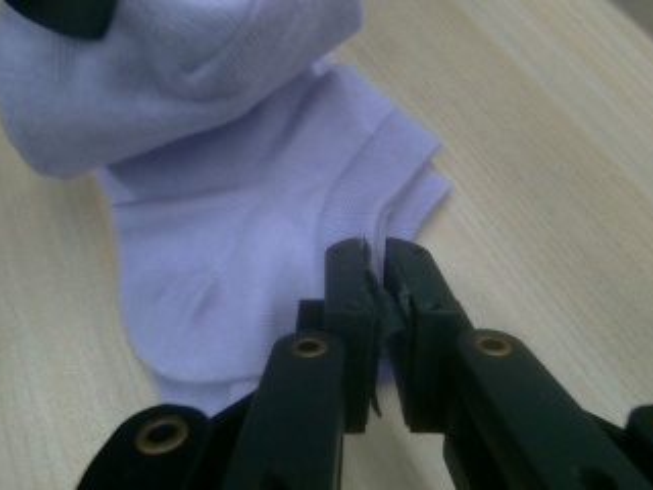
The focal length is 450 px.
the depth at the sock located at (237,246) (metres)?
0.122m.

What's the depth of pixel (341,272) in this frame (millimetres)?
82mm.

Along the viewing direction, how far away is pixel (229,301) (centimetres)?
11.1cm.

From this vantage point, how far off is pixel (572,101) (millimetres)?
142mm.

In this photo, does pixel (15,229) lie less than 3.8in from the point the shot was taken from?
No.

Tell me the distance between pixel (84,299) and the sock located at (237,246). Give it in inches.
1.8in.

